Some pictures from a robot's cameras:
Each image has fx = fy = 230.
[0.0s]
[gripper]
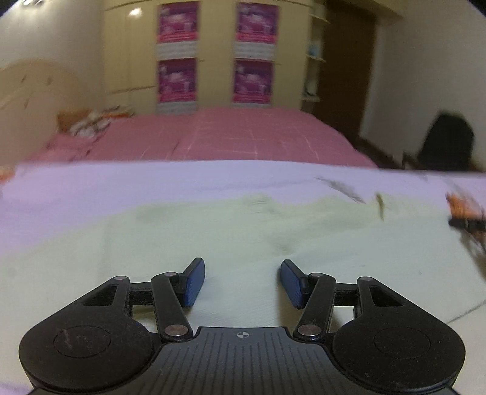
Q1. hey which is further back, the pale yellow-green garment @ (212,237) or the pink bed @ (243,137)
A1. pink bed

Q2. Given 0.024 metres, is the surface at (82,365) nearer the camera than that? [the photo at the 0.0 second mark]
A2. nope

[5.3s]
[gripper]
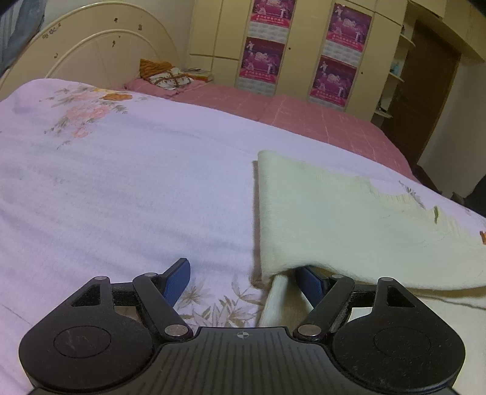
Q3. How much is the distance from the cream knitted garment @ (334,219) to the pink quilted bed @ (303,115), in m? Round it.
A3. 1.25

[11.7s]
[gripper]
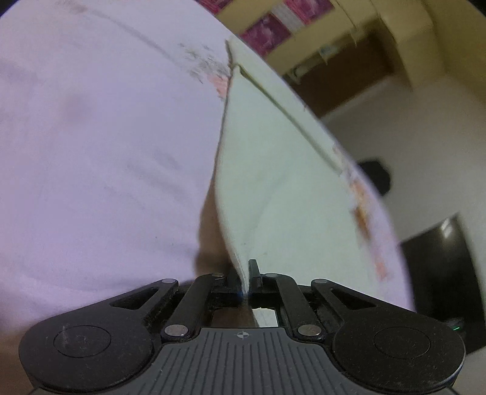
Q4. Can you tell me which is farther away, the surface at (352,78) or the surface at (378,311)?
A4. surface at (352,78)

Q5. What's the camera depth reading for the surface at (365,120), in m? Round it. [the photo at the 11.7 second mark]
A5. 2.83

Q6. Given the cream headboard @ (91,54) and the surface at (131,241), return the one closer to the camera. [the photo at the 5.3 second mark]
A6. surface at (131,241)

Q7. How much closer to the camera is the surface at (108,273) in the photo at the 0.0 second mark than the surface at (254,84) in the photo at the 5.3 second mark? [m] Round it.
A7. 1.92

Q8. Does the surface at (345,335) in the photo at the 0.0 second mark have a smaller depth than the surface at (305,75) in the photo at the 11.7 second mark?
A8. yep

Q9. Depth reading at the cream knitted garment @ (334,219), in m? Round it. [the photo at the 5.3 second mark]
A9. 0.19

